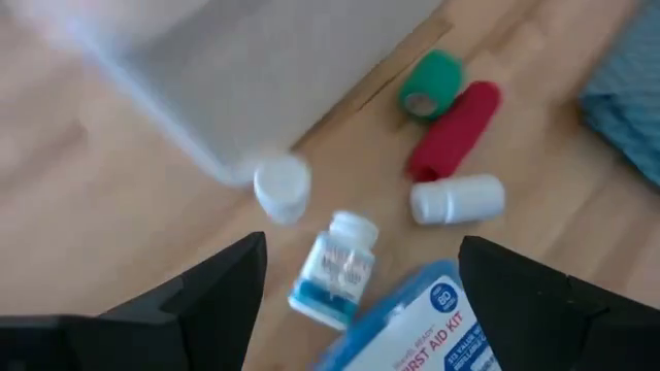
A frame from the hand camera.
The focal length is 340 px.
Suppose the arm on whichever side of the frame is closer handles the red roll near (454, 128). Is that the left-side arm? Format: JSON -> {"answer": "no"}
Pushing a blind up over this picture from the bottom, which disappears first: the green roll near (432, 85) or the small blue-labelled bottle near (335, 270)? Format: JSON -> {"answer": "the small blue-labelled bottle"}
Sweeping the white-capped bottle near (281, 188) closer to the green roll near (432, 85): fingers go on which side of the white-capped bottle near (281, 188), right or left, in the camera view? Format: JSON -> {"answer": "left"}
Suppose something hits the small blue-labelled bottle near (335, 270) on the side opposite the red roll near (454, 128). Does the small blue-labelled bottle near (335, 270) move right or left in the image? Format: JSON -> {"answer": "right"}
